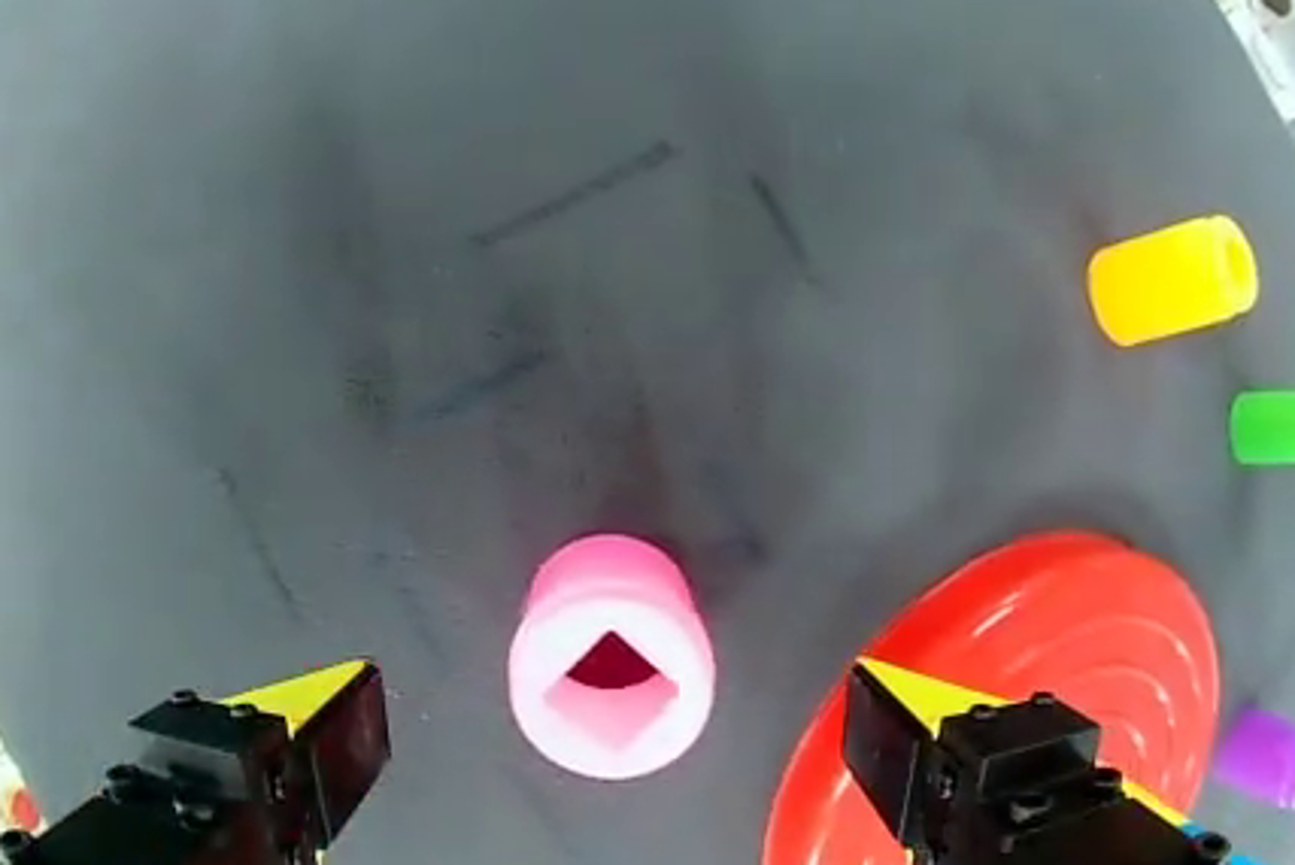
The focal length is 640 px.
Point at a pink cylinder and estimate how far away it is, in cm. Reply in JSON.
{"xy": [644, 717], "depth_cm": 10.2}
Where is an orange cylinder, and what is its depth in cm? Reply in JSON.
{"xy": [1175, 286], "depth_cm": 12.3}
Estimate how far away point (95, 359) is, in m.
0.143
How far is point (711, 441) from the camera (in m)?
0.150
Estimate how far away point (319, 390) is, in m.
0.146
